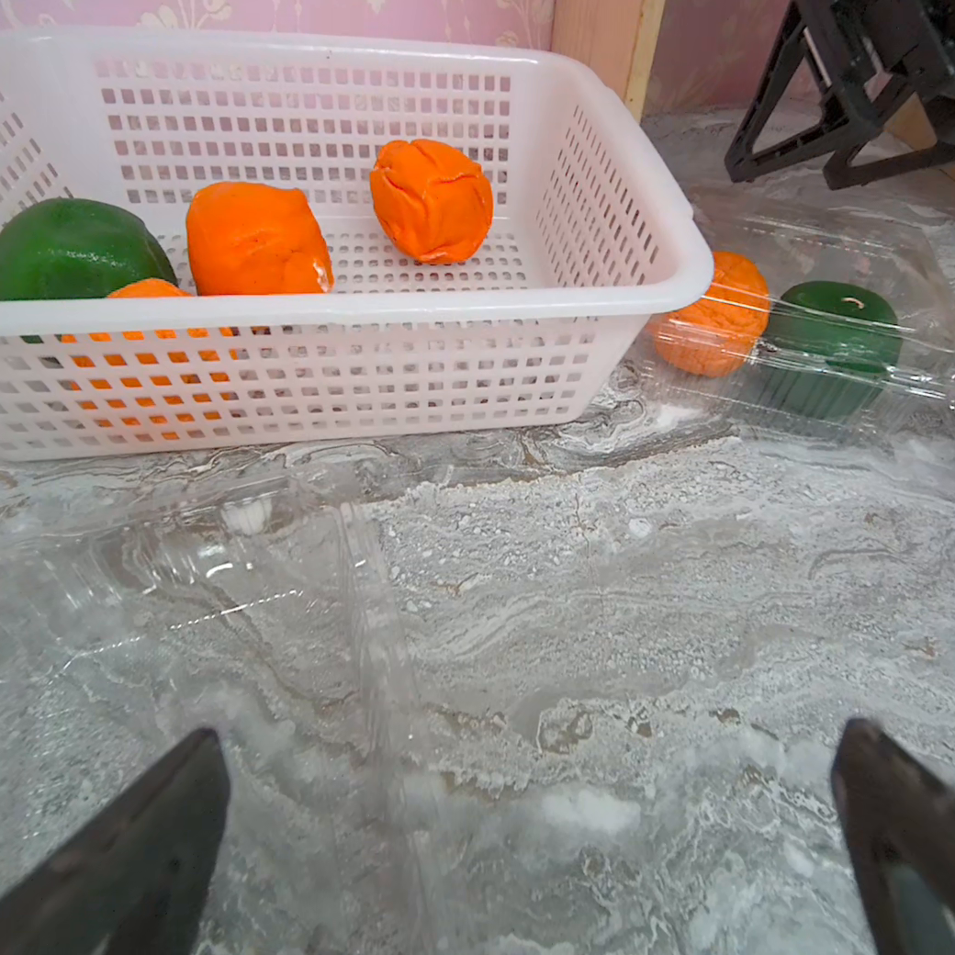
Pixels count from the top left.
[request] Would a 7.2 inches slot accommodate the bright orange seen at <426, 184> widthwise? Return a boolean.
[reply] True
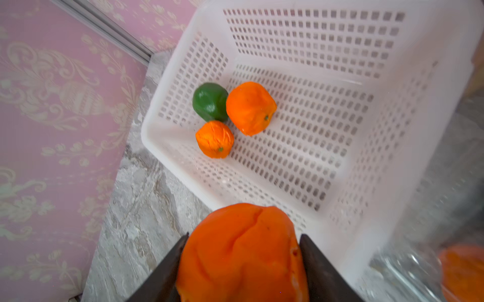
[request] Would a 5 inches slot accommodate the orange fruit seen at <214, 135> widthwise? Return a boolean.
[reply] True
